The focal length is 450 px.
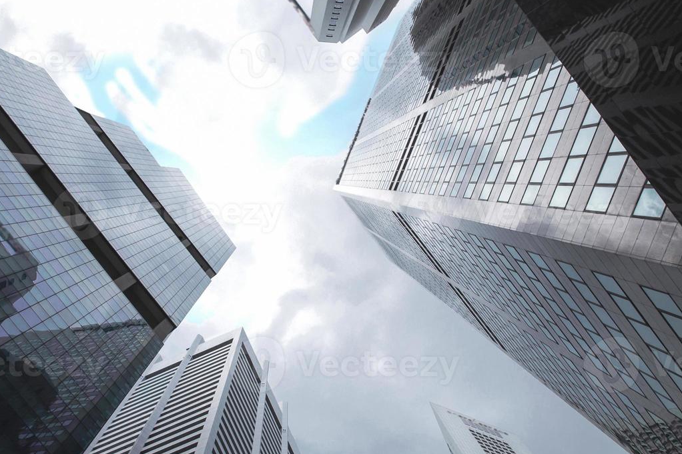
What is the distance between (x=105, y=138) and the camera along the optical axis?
76.3 m

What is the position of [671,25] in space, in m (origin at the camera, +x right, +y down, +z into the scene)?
(8.78, -5.41, 12.90)

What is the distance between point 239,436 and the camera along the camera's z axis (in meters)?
69.2

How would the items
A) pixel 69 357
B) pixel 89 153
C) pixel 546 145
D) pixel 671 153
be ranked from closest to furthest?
pixel 671 153
pixel 546 145
pixel 69 357
pixel 89 153

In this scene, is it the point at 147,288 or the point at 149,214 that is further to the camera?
the point at 149,214

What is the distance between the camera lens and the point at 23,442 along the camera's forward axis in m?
25.4

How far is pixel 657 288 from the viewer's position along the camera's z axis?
1821 cm

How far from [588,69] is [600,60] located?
72 centimetres

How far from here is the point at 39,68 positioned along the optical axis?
64078 mm

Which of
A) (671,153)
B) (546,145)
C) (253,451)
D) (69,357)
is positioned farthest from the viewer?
(253,451)

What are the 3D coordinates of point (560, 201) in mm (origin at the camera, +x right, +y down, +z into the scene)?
(10379, -1227, 22449)

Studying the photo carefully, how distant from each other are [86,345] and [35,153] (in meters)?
22.4

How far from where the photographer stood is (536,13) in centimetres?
1672

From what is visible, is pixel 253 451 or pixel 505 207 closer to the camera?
pixel 505 207

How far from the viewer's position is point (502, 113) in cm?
3167

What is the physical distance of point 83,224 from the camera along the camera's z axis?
4404cm

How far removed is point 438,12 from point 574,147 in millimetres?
56090

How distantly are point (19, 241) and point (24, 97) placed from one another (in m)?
28.6

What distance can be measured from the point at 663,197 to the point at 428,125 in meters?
40.0

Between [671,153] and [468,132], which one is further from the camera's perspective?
[468,132]

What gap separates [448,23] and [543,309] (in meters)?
42.8

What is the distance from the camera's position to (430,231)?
169 ft

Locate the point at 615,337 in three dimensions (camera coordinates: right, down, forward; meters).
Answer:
(14.81, 6.06, 25.68)
